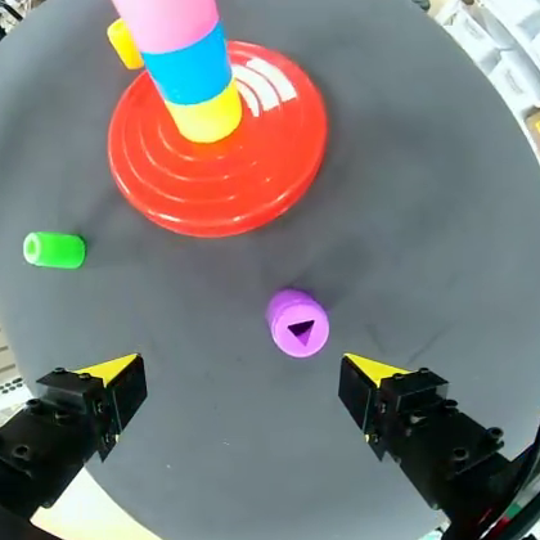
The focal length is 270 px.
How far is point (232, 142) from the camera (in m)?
0.17
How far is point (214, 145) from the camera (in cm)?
17.1
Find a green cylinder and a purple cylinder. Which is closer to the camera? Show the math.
Green cylinder: pixel (52, 250), depth ≈ 16.1 cm
Purple cylinder: pixel (297, 318), depth ≈ 13.6 cm
Compare the depths: 13.6 < 16.1
Closer: purple cylinder
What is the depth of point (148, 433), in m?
0.20
